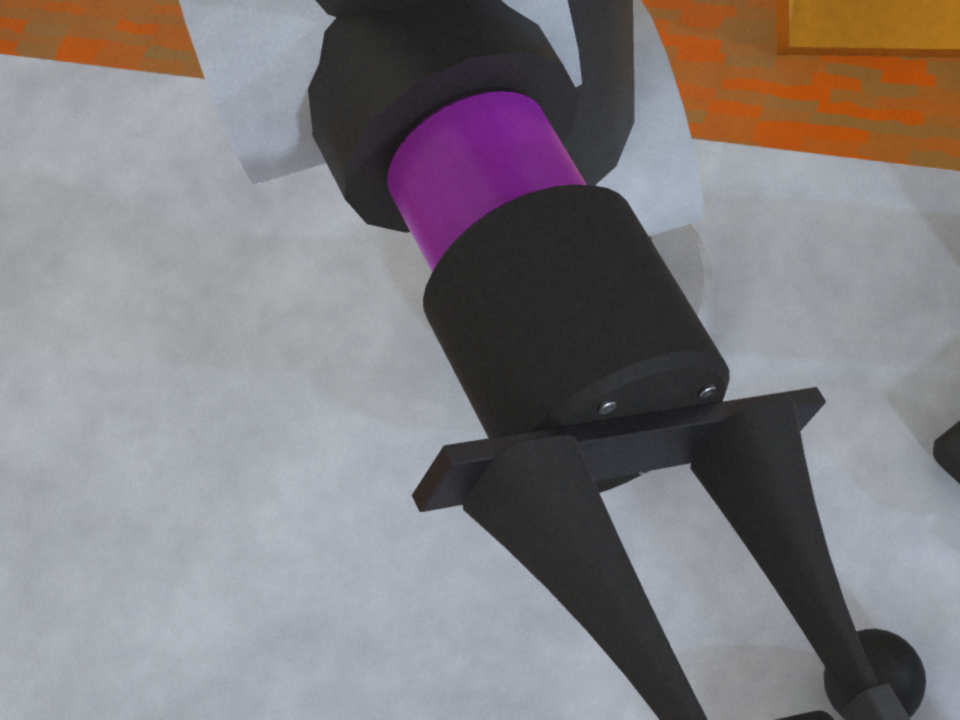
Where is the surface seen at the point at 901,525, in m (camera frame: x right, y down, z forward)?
(0.193, 0.076, 0.779)

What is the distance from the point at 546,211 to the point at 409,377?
0.414 meters

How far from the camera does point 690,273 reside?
823 mm

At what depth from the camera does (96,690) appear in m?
0.804

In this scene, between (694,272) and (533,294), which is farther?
(694,272)

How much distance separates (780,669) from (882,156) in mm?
1038

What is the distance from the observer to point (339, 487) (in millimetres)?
836

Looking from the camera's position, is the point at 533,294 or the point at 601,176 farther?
the point at 601,176

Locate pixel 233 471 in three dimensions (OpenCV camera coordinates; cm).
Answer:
(-12.3, 5.6, 85.1)

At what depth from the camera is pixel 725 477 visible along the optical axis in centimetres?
46.3

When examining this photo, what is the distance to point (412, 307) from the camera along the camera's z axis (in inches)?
34.71

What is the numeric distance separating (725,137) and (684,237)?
36.81 inches

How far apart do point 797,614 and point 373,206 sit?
0.570 ft

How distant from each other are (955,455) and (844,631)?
35.7cm

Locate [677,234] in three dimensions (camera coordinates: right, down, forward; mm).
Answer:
(97, -62, 835)

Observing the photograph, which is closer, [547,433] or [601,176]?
[547,433]

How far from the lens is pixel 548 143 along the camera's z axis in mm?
482

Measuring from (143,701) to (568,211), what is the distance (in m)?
0.436

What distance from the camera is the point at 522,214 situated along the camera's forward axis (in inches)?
17.84

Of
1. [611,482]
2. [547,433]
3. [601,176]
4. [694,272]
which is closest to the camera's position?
[547,433]

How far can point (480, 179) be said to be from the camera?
18.47 inches

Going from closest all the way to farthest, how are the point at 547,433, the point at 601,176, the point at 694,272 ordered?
the point at 547,433 < the point at 601,176 < the point at 694,272

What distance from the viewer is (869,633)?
0.719 metres
